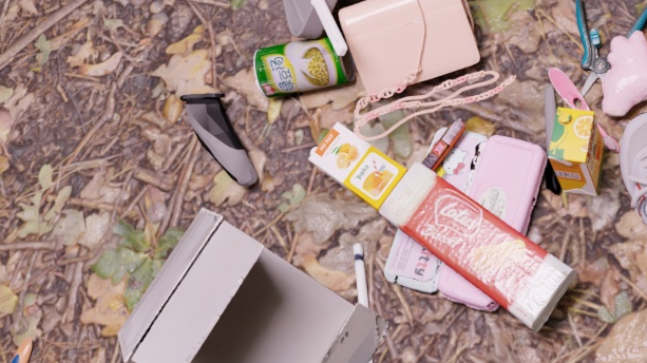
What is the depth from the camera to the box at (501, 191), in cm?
112.4
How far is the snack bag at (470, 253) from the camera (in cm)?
106.5
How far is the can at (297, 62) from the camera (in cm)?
125.9
